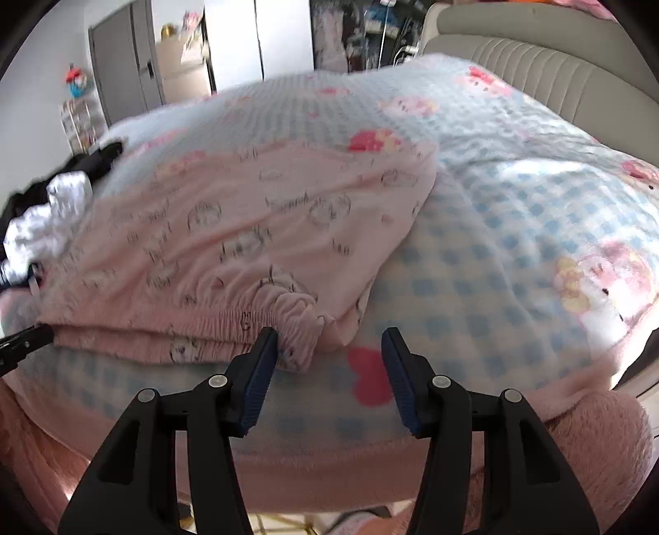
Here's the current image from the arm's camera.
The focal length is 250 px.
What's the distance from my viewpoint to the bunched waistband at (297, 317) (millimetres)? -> approximately 125 millimetres
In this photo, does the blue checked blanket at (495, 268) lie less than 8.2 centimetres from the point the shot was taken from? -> no
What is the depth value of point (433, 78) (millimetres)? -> approximately 547 millimetres
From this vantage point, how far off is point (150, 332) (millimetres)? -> approximately 140 millimetres
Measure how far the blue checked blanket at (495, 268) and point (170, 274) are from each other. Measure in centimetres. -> approximately 24 centimetres
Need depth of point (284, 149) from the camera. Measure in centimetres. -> approximately 35 centimetres
